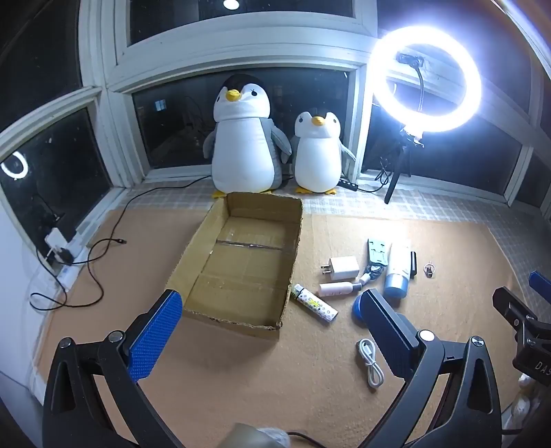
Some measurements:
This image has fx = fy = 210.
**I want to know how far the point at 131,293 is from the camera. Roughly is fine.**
325 mm

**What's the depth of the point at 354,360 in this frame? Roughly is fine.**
242 mm

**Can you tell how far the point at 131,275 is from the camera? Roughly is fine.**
356 mm

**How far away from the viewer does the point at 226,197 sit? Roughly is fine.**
440 mm

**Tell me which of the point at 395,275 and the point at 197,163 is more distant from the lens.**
the point at 197,163

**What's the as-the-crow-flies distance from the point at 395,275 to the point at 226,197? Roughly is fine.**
362 mm

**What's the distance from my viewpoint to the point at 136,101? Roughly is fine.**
480 mm

